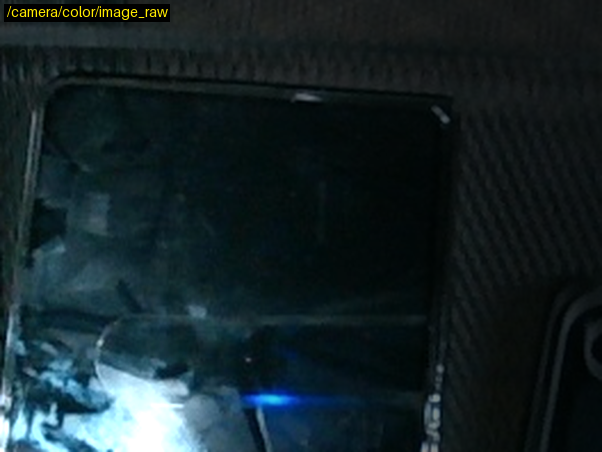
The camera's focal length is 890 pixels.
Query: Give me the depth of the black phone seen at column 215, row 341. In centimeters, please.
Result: 14.5 centimeters
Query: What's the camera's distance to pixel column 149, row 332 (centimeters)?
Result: 14.5 centimeters
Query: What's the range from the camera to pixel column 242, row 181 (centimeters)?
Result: 14.8 centimeters
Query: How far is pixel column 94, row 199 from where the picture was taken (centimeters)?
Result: 14.6 centimeters
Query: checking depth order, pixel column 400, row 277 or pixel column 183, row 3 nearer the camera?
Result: pixel column 400, row 277
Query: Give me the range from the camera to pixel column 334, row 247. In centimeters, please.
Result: 14.7 centimeters
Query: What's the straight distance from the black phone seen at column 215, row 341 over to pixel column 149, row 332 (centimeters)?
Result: 1.1 centimeters
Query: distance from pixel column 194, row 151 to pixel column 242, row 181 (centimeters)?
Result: 0.9 centimeters
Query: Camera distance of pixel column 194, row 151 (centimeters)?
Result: 14.8 centimeters
